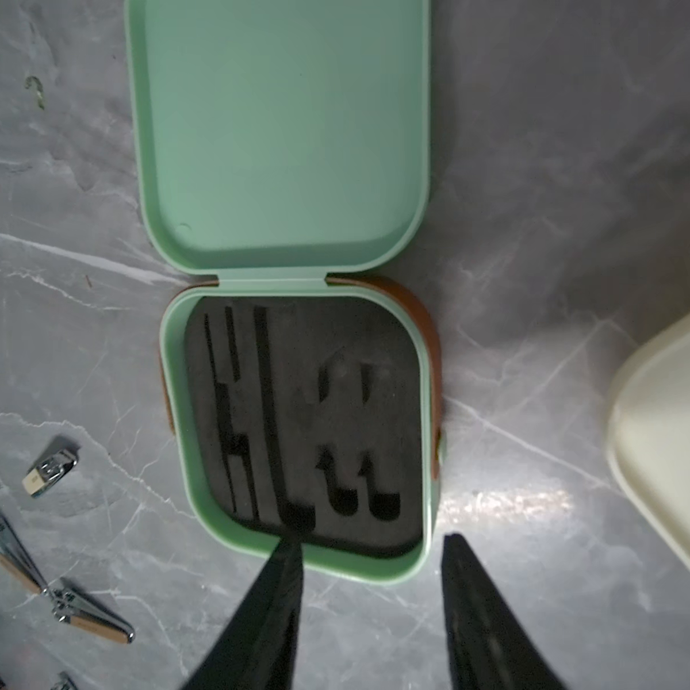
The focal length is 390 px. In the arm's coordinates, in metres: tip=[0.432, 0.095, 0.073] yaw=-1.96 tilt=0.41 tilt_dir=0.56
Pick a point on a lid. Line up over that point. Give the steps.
Lid: pixel (280, 92)
Going straight down, the gripper lands at: (399, 459)
Error right in the image: about -0.049 m
Error up in the image: about 0.118 m
Image right, in the arm's axes = (cos(yaw), sin(yaw)) = (cos(-1.96), sin(-1.96)) = (-0.379, -0.925)
Image up, in the arm's axes = (-sin(yaw), cos(yaw)) = (0.925, -0.379)
Move = error right * image right + error up * image up = -0.049 * (-0.379, -0.925) + 0.118 * (0.925, -0.379) = (0.128, 0.001) m
New position = tip + move = (0.432, 0.095) + (0.128, 0.001) = (0.560, 0.096) m
Distance to move = sqrt(0.128^2 + 0.001^2) = 0.128 m
Lined up to begin with (within 0.02 m)? 0.128 >= 0.02, so no
